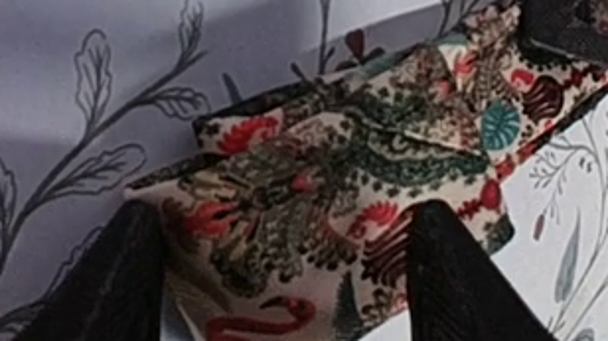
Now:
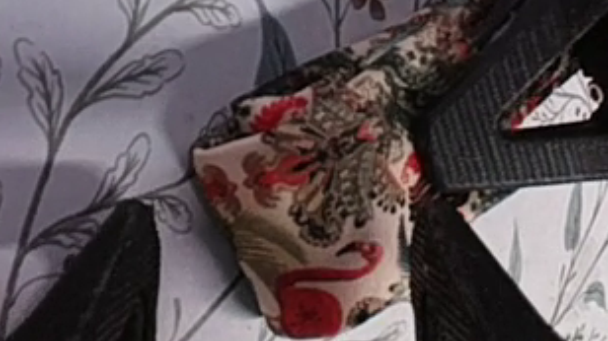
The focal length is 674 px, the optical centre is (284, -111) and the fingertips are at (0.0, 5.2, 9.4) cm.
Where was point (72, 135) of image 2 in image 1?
[25, 231]
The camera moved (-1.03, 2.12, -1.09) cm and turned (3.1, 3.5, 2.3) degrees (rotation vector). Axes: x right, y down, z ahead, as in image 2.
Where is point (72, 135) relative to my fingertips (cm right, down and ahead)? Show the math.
Same point in image 1: (25, 231)
Lens distortion: too large to triangulate
Depth by eye: about 9.3 cm
Right of the camera: about -3.2 cm
Down from the camera: about 3.7 cm
From the fingertips = (right, down, depth) - fingertips = (-3.2, 3.7, 9.3) - (0.0, 5.2, 9.4) = (-3.2, -1.5, -0.1) cm
Between the fingers? maybe
